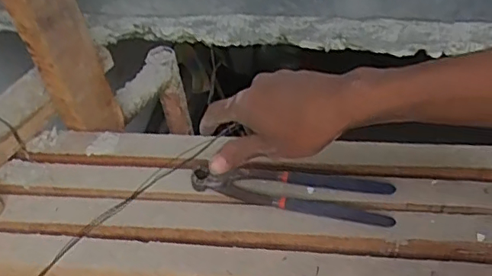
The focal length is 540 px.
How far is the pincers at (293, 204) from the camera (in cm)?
59.8
